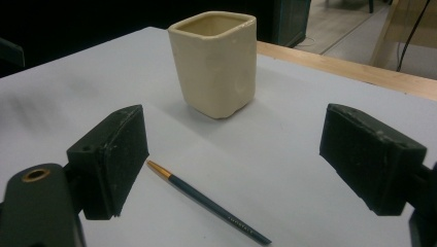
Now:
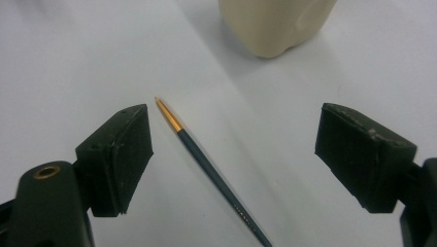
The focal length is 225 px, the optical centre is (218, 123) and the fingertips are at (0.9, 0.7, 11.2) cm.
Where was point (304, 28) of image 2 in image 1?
[242, 92]
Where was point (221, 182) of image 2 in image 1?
[212, 202]
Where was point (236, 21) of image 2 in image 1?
[197, 99]
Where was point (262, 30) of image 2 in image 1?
[214, 95]
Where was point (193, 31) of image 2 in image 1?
[167, 116]
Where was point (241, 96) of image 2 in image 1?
[213, 145]
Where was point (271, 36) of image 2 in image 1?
[221, 99]
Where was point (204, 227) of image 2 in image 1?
[207, 246]
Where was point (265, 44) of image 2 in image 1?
[220, 106]
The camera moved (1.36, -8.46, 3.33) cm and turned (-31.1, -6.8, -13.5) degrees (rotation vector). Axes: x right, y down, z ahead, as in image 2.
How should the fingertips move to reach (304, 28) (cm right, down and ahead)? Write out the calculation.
Match in image 1: (242, 92)
Lens distortion: small
Corrected for the turn = (242, 92) rotated by (31.1, 6.8, 13.5) degrees = (306, -47)
Shift in y = -47 - 28 = -75 px
Pixels from centre = -47 - 123 = -170 px
Depth = (focal length * move down - pixels from centre * move ahead) / shift = (225 * (-8.46) - (-170) * 3.33) / (-75) = (-1903.5 - (-566.1)) / (-75) = -1337.4 / (-75) = 17.8 cm
Right of the camera: about 6.9 cm
Down from the camera: about -7.6 cm
From the fingertips = (right, down, depth) - fingertips = (6.9, -7.6, 17.8) - (0.9, 0.7, 11.2) = (6.0, -8.3, 6.6) cm
Would the fingertips close on that exact spot? no
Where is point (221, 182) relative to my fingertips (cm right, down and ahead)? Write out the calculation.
Match in image 1: (212, 202)
Lens distortion: small
Corrected for the turn = (212, 202) rotated by (31.1, 6.8, 13.5) degrees = (236, 77)
Shift in y = 77 - 182 = -105 px
Pixels from centre = 77 - 123 = -46 px
Depth = (focal length * move down - pixels from centre * move ahead) / shift = (225 * (-8.46) - (-46) * 3.33) / (-105) = (-1903.5 - (-153.18)) / (-105) = -1750.32 / (-105) = 16.7 cm
Right of the camera = (x - centre x) * depth / focal length = (221 - 218) * 16.7 / 225 = 0.2 cm
Down from the camera = (y - centre y) * depth / focal length = (182 - 123) * 16.7 / 225 = 4.4 cm
From the fingertips = (right, down, depth) - fingertips = (0.2, 4.4, 16.7) - (0.9, 0.7, 11.2) = (-0.7, 3.7, 5.5) cm
Would the fingertips close on that exact spot? no
